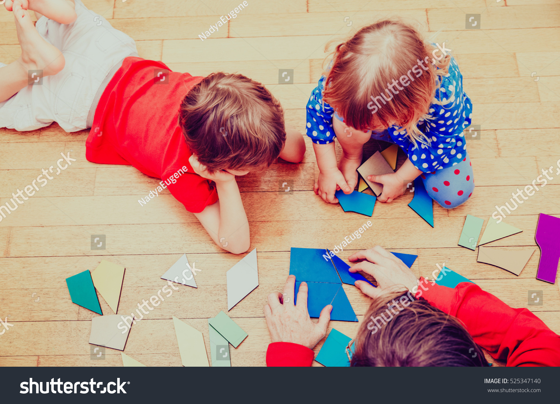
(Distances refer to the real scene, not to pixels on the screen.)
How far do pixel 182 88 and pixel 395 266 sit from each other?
0.80 metres

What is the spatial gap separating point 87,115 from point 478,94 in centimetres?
128

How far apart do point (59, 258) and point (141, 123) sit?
1.63 ft

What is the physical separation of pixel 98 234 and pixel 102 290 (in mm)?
175

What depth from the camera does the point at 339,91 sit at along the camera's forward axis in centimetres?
87

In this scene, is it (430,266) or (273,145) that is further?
(430,266)

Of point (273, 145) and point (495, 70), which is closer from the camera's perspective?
point (273, 145)

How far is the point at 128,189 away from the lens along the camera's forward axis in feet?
4.21

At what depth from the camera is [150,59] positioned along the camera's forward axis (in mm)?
1415

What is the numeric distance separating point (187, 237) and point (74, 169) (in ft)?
1.48

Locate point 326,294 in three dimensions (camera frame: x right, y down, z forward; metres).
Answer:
(0.14, 0.27, 1.17)

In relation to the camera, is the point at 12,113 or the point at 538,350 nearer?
the point at 538,350

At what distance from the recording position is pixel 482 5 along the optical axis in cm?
142

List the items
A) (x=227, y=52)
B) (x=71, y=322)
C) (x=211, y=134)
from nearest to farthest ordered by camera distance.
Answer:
(x=211, y=134)
(x=71, y=322)
(x=227, y=52)

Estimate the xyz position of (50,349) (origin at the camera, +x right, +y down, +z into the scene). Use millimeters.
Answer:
(-663, 427, 1149)

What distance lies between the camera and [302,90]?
1.36 m

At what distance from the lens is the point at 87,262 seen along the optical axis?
48.1 inches

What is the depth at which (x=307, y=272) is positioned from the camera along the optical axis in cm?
118

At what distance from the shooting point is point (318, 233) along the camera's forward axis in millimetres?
1226

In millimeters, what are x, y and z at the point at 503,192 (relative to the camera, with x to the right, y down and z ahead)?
(698, -30, 1237)

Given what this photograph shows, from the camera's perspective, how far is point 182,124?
3.13ft

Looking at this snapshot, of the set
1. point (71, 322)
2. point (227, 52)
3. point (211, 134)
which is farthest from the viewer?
point (227, 52)

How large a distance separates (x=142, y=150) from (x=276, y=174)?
1.36ft
